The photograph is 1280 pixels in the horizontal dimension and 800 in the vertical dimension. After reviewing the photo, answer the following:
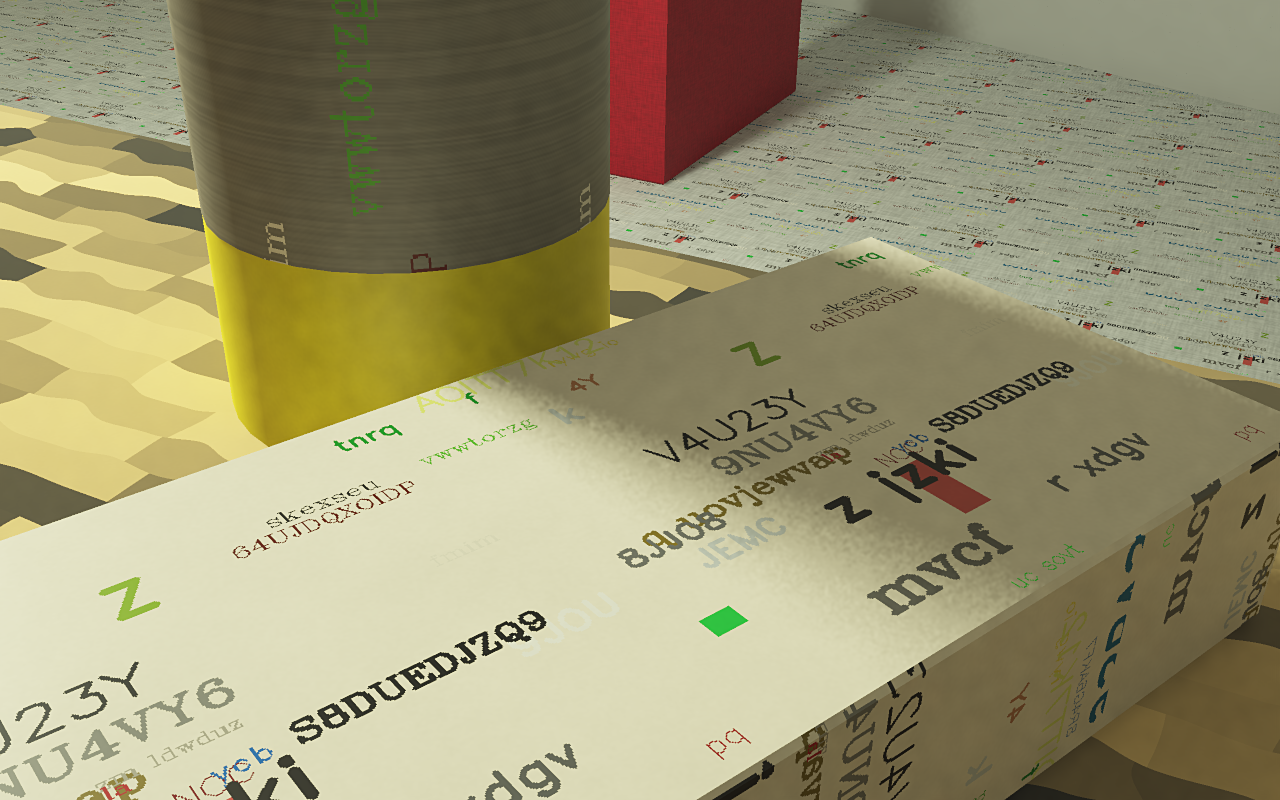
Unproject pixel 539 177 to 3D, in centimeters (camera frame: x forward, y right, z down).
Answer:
(22.7, -1.7, -3.7)

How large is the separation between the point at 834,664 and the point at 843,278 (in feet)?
0.33

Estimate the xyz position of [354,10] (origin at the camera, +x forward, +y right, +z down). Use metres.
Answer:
(0.202, -0.043, -0.058)

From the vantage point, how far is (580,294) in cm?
24.7

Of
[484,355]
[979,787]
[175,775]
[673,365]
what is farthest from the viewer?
[484,355]

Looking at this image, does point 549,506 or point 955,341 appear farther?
point 955,341

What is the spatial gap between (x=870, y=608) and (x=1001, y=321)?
81 mm

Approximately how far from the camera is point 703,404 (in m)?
0.20

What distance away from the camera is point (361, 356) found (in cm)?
23.2

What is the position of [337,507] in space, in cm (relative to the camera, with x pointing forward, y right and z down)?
(17.3, -3.9, 1.4)

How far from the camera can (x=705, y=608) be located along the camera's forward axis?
15.6 cm

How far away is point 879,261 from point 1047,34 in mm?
2792

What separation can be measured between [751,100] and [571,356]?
7.484 ft

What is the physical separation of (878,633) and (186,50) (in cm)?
14.8

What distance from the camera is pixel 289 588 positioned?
0.520 ft

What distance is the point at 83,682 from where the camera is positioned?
144 mm

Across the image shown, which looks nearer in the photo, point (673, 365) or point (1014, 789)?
point (1014, 789)

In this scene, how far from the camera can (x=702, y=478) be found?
18.0 cm

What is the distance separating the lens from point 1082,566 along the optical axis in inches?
6.47

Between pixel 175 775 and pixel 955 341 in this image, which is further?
pixel 955 341

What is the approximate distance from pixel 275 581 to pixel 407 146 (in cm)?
8.2

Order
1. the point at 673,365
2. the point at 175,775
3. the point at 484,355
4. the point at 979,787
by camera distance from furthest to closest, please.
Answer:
the point at 484,355 → the point at 673,365 → the point at 979,787 → the point at 175,775

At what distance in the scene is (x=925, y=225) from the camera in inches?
80.41
